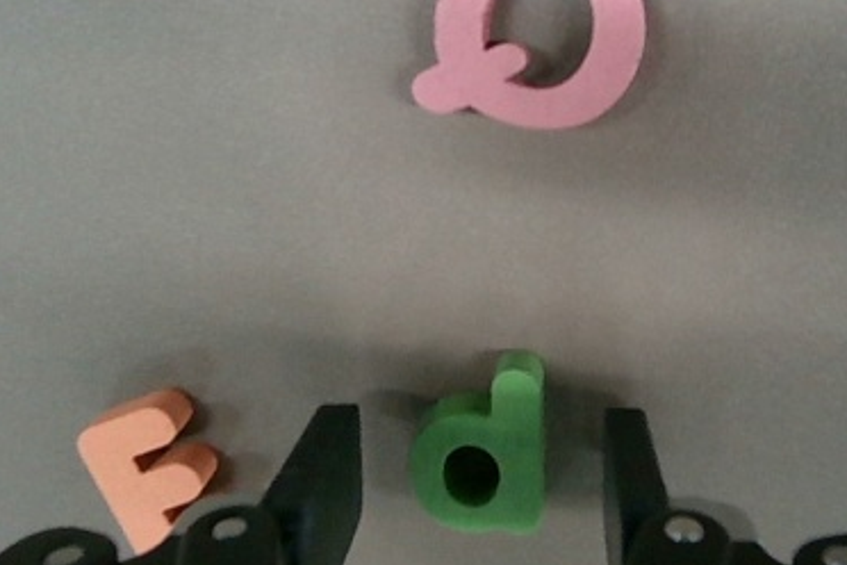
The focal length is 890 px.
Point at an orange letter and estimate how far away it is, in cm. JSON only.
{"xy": [151, 468], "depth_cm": 16.4}
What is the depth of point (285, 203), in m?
0.16
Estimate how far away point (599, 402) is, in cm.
16.0
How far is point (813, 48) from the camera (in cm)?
14.2
